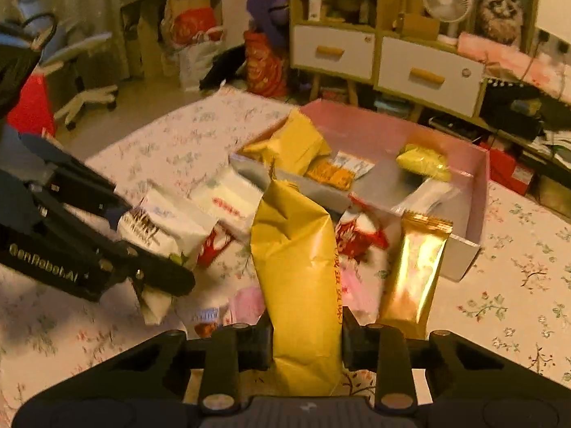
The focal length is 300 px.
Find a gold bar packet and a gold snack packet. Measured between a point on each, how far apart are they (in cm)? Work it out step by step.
Gold bar packet: pixel (415, 272), depth ≈ 21.4 cm
Gold snack packet: pixel (297, 259), depth ≈ 11.6 cm
Offset across the image ≈ 8.5 cm
Depth offset = 21.4 - 11.6 = 9.8 cm
Straight-line distance = √(offset across the image² + depth offset²) = √(8.5² + 9.8²) = 13.0 cm
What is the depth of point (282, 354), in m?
0.109
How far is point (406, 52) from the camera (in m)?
0.837
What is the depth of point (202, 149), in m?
0.403
